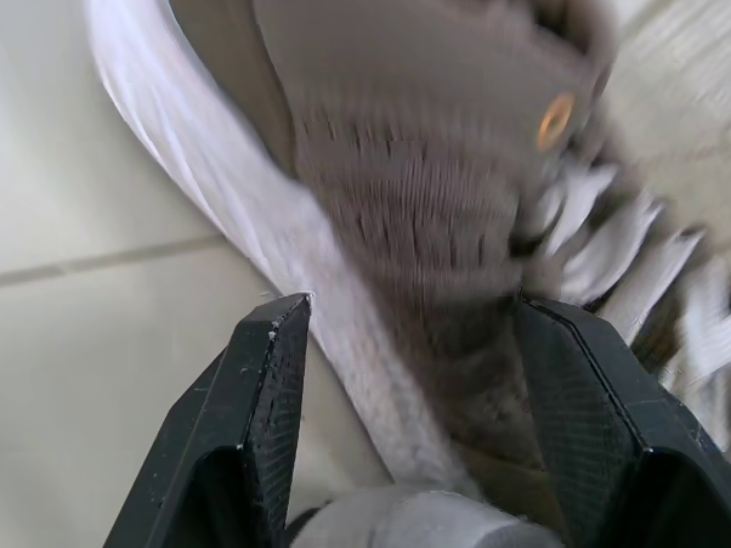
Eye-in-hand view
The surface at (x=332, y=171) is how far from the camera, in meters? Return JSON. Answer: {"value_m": 0.098}
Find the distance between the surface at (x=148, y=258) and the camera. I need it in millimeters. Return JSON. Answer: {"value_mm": 127}
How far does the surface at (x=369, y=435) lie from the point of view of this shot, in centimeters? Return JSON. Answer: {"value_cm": 12.1}
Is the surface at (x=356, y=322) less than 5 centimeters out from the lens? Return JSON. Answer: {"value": false}
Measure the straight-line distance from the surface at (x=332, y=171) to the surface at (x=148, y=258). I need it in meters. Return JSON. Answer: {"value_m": 0.061}
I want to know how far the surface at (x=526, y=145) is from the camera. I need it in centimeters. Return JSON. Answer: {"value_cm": 8.9}
